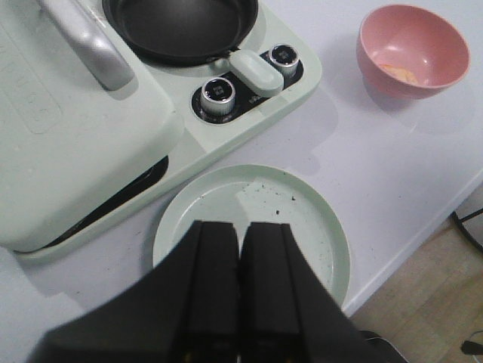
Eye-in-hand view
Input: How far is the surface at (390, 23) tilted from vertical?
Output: 32°
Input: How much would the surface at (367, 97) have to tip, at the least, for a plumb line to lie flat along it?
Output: 90°
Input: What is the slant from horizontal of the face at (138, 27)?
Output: 1°
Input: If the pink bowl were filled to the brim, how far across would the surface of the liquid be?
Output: 12.8 cm
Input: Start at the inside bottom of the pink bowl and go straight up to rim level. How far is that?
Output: 4.7 cm
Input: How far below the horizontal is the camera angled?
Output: 64°
